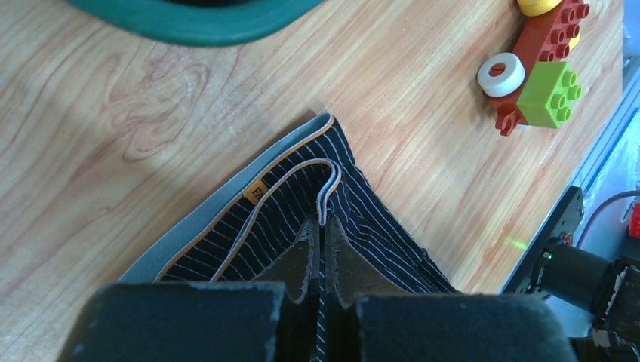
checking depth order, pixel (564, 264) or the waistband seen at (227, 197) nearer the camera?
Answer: The waistband seen at (227, 197)
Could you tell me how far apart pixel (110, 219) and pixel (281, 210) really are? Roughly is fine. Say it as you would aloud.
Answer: Three inches
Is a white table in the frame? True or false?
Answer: False
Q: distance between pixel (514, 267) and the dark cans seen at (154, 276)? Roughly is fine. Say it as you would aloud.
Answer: Not in view
